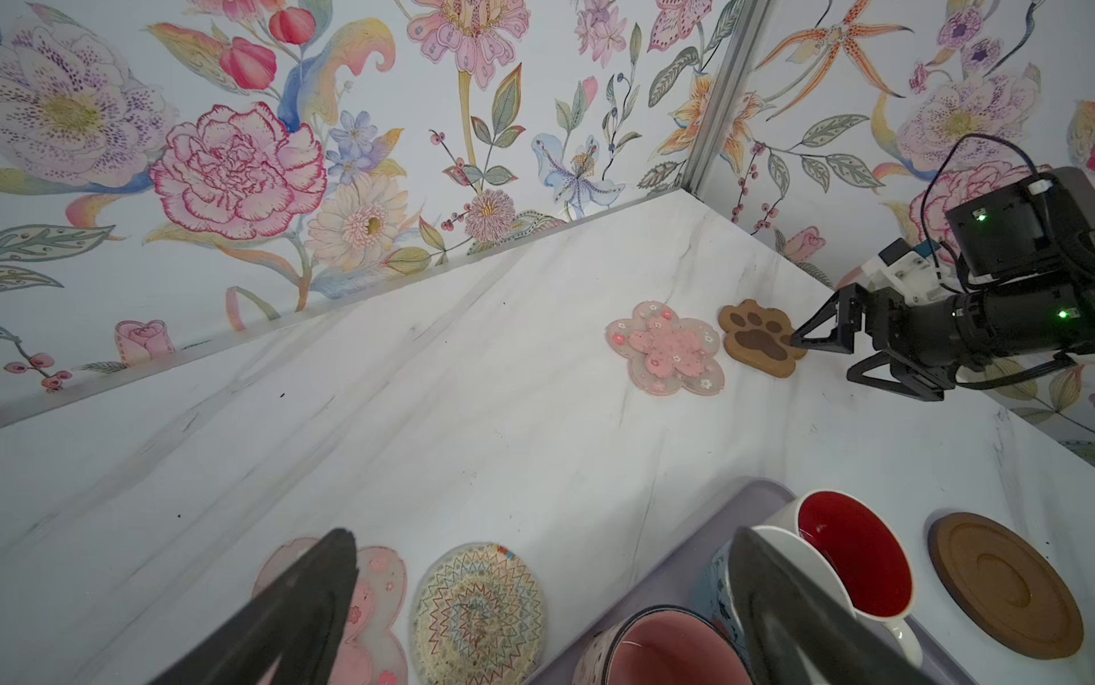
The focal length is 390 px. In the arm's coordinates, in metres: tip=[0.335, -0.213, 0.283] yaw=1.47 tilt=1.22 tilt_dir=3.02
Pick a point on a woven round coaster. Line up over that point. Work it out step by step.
Woven round coaster: pixel (477, 619)
Going straight down, the gripper lands at: (515, 667)
Offset right in the image: about -0.032 m
Offset up in the image: about 0.028 m
Image right, in the arm's axes = (cos(yaw), sin(yaw)) = (cos(1.47), sin(1.47)) = (0.101, 0.995)
Image up, in the arm's axes = (-sin(yaw), cos(yaw)) = (-0.995, 0.101)
Move = offset right * image right + offset up * image up = -0.032 * (0.101, 0.995) + 0.028 * (-0.995, 0.101) = (-0.031, -0.029) m
Goal = tip + move = (0.335, -0.213) + (-0.031, -0.029) = (0.304, -0.242) m
Length of the move = sqrt((-0.031)^2 + (-0.029)^2) = 0.042 m
Lined up to begin with (within 0.02 m)? 0.042 >= 0.02, so no
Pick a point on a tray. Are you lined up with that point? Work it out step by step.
Tray: pixel (667, 586)
Going straight down, the gripper lands at: (515, 667)
Offset right in the image: about 0.128 m
Offset up in the image: about 0.049 m
Image right, in the arm's axes = (cos(yaw), sin(yaw)) = (cos(1.47), sin(1.47)) = (0.101, 0.995)
Image up, in the arm's axes = (-sin(yaw), cos(yaw)) = (-0.995, 0.101)
Move = offset right * image right + offset up * image up = 0.128 * (0.101, 0.995) + 0.049 * (-0.995, 0.101) = (-0.036, 0.132) m
Goal = tip + move = (0.335, -0.213) + (-0.036, 0.132) = (0.299, -0.081) m
Length of the move = sqrt((-0.036)^2 + 0.132^2) = 0.137 m
Lined up (within 0.02 m)? 0.137 >= 0.02, so no
